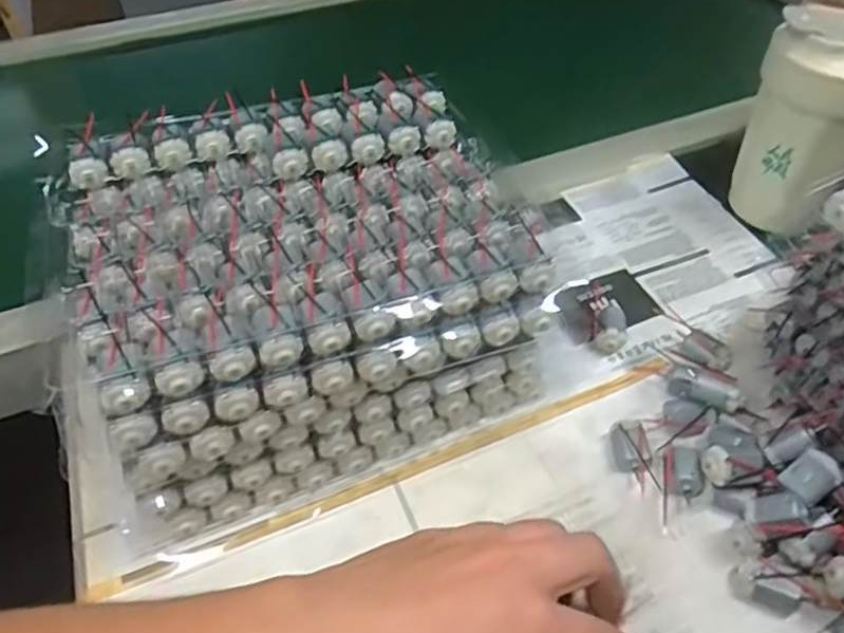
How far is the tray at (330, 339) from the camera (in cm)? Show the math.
Opposite edges: (79, 379), (511, 207)
True size: about 27.2 cm
Size in pixels = sqrt((511 - 79)^2 + (379 - 207)^2) = 465 px
Focal length: about 690 px
Depth = focal length * true size / size in pixels = 690 * 27.2 / 465 = 40.4 cm
